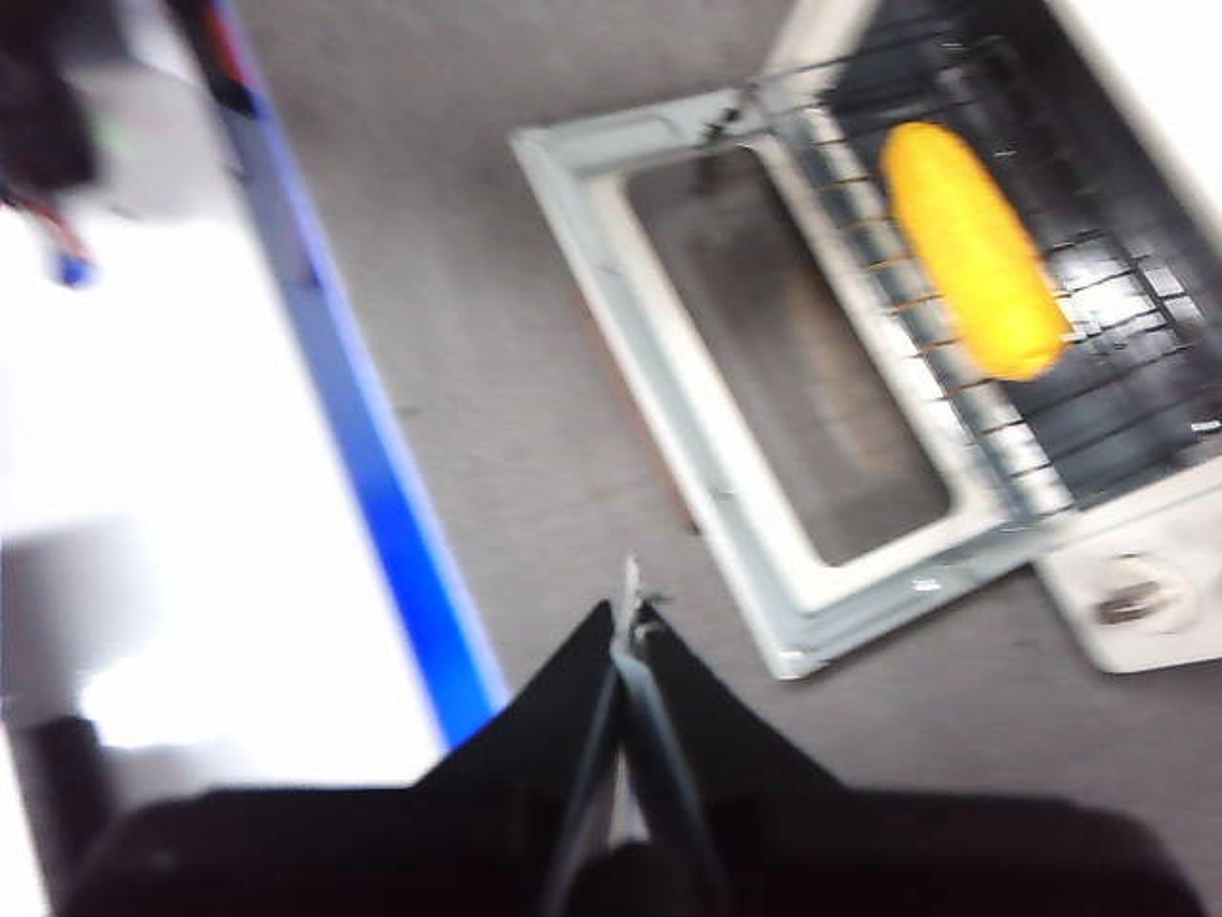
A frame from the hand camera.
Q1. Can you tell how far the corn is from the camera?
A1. Around 393 mm.

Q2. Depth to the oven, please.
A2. Around 377 mm.

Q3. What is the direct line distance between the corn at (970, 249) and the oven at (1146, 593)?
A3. Around 170 mm.

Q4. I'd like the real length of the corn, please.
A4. Around 138 mm.

